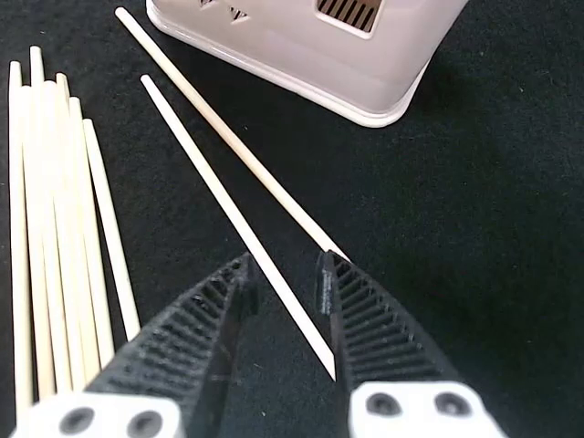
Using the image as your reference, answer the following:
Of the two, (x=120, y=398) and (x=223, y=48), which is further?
(x=223, y=48)

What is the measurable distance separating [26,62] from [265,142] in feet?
0.407

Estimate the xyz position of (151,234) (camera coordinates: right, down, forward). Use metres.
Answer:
(-0.068, 0.007, 0.187)

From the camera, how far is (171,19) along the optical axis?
20.4cm

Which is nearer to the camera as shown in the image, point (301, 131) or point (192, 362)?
point (192, 362)

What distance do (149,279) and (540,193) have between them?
0.190 metres

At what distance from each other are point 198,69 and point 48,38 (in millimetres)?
76

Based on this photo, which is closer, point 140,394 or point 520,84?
point 140,394

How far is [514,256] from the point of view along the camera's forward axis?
0.194 m

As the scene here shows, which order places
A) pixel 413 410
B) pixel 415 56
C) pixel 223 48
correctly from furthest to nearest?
pixel 223 48 → pixel 415 56 → pixel 413 410

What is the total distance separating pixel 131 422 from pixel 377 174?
154mm

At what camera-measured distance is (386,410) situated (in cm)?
7.8

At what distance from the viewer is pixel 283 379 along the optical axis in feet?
0.572

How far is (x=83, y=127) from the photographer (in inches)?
7.77

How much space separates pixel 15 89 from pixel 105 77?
0.137 ft

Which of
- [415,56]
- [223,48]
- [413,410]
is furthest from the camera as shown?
[223,48]

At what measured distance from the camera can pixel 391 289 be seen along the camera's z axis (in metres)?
0.186

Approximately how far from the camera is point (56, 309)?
17.5cm

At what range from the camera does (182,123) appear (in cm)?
20.1

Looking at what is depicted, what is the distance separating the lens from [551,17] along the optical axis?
0.230m

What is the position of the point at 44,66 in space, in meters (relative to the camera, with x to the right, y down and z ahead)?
(-0.128, -0.076, 0.204)

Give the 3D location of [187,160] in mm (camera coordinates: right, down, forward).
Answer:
(-55, -28, 197)

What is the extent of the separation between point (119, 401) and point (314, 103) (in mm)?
164
